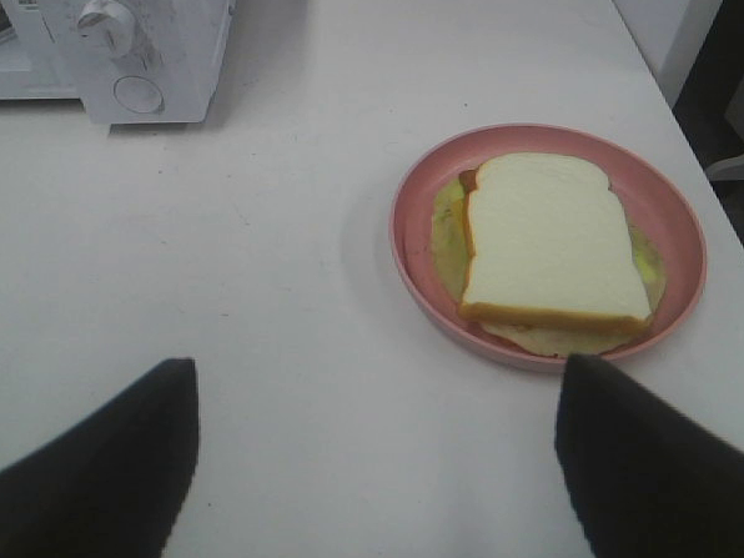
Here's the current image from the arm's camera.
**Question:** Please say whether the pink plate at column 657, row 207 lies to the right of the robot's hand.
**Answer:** Yes.

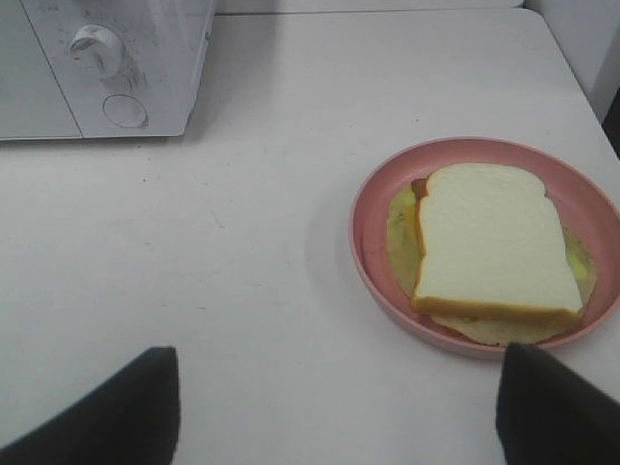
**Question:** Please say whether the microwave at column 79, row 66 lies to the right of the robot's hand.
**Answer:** No.

